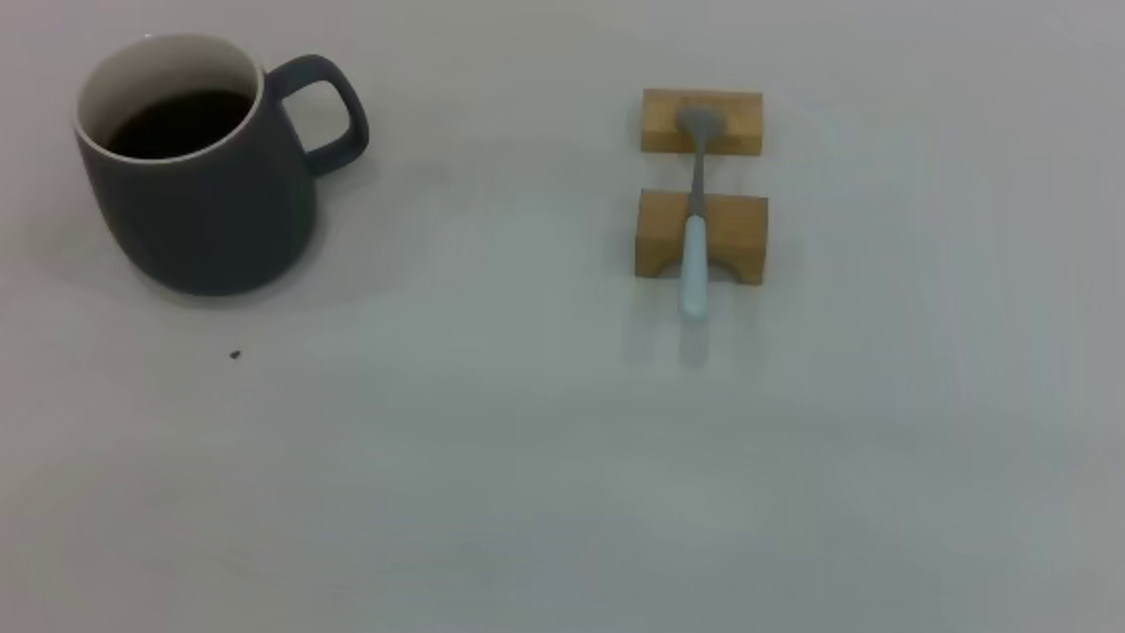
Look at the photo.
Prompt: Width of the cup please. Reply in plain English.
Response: About 10.6cm.

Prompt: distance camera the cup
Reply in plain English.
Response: 52.3cm from the camera.

